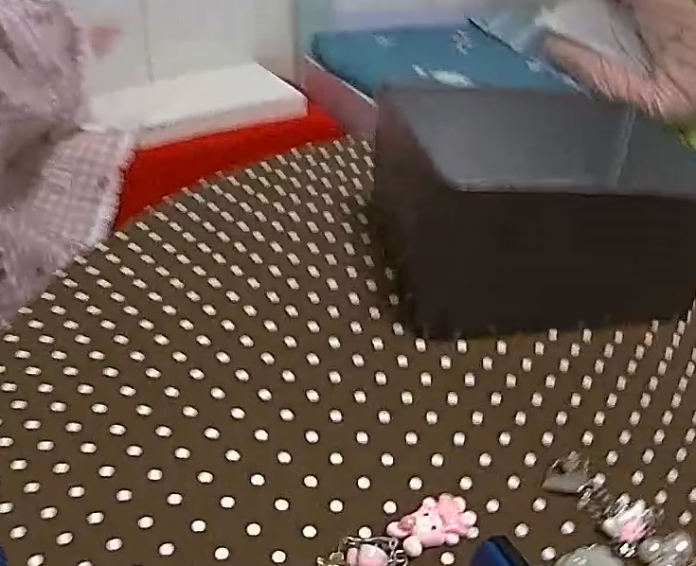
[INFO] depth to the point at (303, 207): 29 centimetres
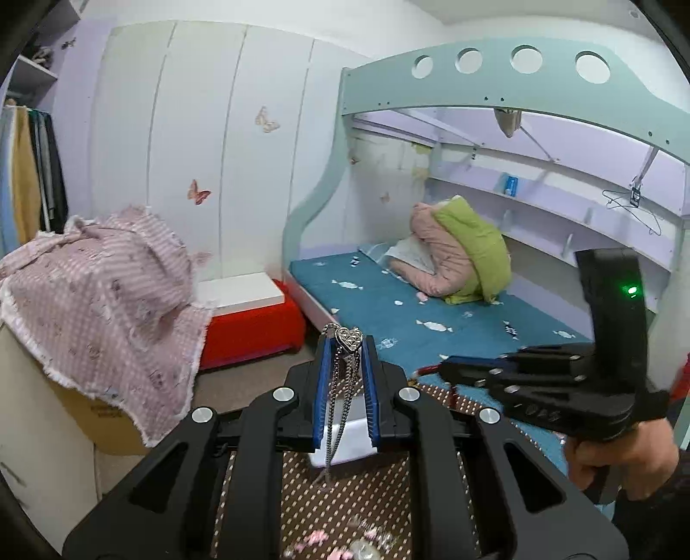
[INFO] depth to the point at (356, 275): 154 centimetres
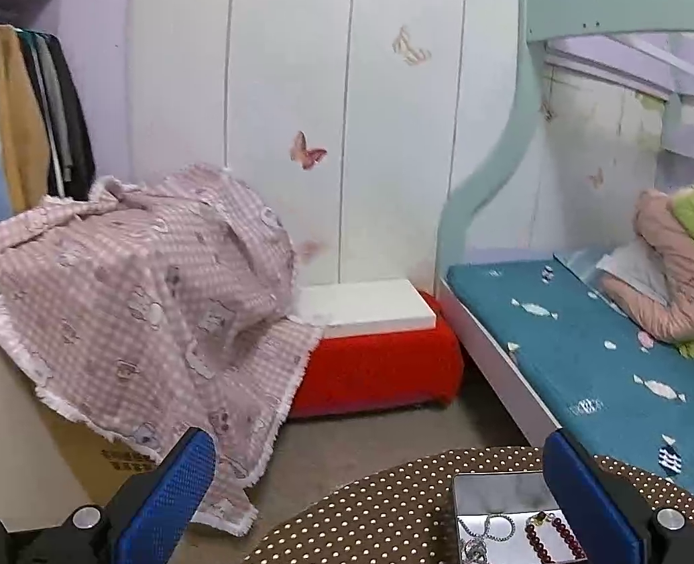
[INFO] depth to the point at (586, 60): 128 centimetres
